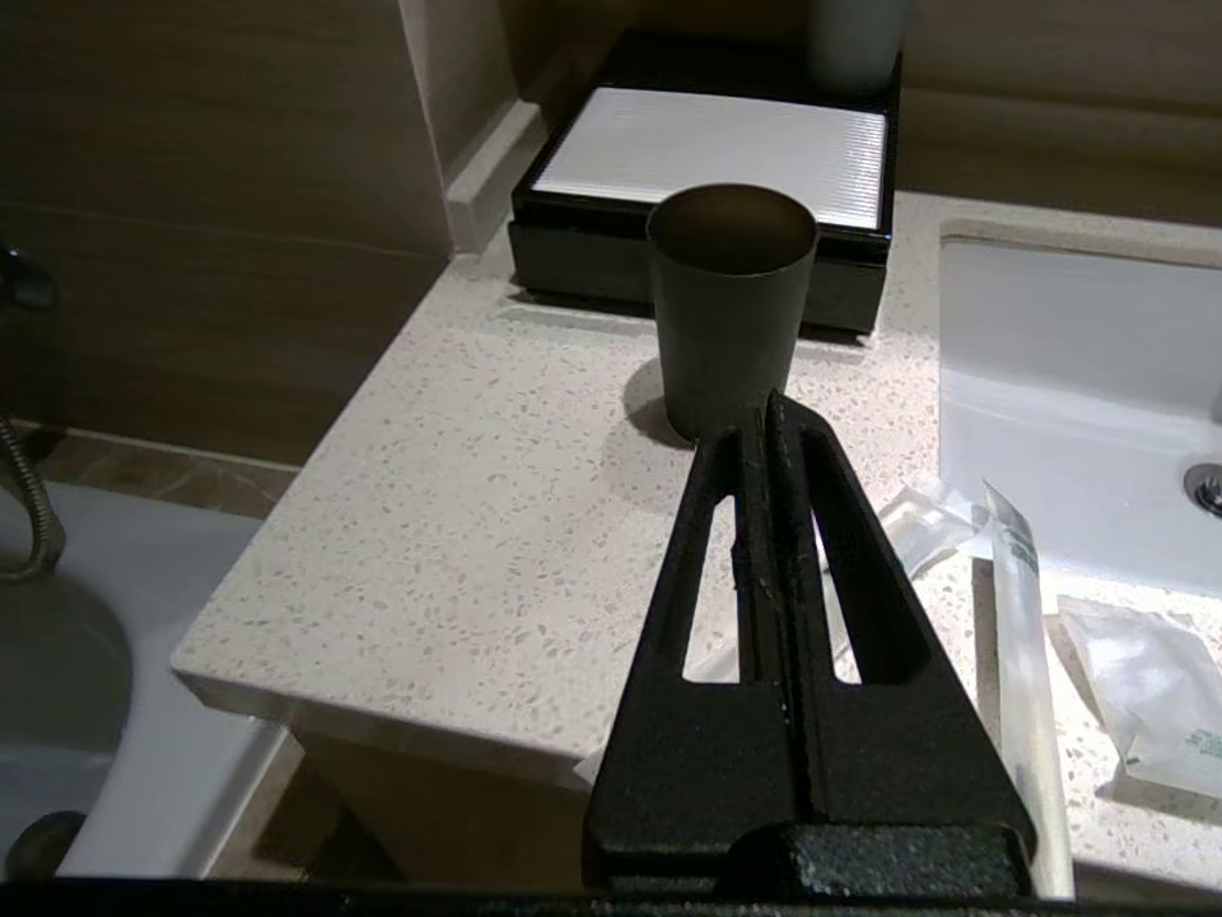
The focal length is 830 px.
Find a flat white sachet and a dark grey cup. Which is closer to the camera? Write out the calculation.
Flat white sachet: at (1167, 702), depth ≈ 30.3 cm
Dark grey cup: at (731, 307), depth ≈ 35.0 cm
Comparison: 30.3 < 35.0
Closer: flat white sachet
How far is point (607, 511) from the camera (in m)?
0.39
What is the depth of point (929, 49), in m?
0.61
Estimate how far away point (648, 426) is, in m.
0.43
